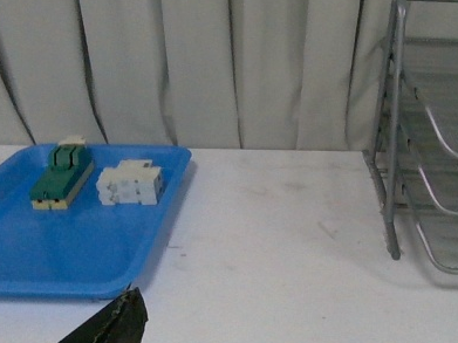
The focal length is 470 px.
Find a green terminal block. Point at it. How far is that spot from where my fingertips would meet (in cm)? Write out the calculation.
Where the fingertips would meet: at (325, 296), depth ≈ 10.2 cm
Green terminal block: at (69, 167), depth ≈ 62.8 cm
Forward = object depth - fingertip depth = 62.8 - 10.2 = 52.6 cm
Right of the fingertips ≈ -29.8 cm
Down from the fingertips ≈ -6.2 cm
Straight-line distance = √(forward² + right² + down²) = √(52.6² + (-29.8)² + (-6.2)²) = 60.8 cm
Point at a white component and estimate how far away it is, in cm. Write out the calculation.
Pixel: (135, 182)
Opposite edges: (97, 183), (160, 181)
Apparent size = √((160 - 97)² + (183 - 181)²) = 63 px
Real size ≈ 8.0 cm
Depth = focal length × real size / apparent size = 470 × 8.0 / 63 = 59.7 cm
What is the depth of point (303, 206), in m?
0.621
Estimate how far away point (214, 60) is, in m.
0.661
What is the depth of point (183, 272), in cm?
50.3
